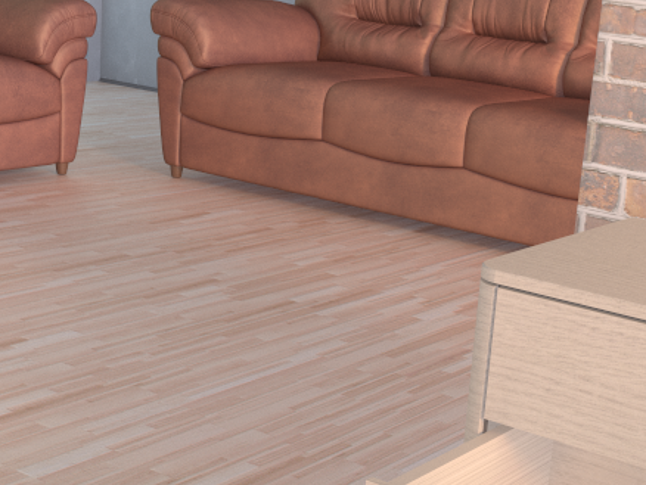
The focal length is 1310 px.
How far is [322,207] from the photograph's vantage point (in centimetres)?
458

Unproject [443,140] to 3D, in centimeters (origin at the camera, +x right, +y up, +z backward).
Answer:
(38, 32, -411)

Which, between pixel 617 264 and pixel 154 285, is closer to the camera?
pixel 617 264

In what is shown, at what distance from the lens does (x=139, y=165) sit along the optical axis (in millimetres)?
5085

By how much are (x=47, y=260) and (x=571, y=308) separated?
101 inches

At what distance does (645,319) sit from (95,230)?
2947mm

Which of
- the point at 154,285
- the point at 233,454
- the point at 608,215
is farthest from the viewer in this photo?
the point at 154,285

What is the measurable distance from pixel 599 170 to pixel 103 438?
1.13 m

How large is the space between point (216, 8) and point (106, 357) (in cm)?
223

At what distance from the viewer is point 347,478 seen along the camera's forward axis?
7.55ft

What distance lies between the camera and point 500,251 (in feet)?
13.5

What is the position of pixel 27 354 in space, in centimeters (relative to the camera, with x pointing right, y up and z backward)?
(-63, -24, -285)

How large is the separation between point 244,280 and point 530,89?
60.4 inches

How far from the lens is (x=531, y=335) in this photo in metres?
1.30

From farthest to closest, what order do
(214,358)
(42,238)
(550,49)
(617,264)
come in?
(550,49) > (42,238) > (214,358) > (617,264)

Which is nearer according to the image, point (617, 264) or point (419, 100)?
point (617, 264)

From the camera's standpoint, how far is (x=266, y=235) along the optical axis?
4101 millimetres

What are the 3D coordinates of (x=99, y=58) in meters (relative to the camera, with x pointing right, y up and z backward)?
(-1.24, 1.03, -7.50)

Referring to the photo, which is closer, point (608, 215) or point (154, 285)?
point (608, 215)

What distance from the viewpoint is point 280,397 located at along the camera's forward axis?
8.81ft

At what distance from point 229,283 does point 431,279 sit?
23.2 inches

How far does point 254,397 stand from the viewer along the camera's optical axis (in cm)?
267

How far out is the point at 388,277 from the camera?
369 centimetres
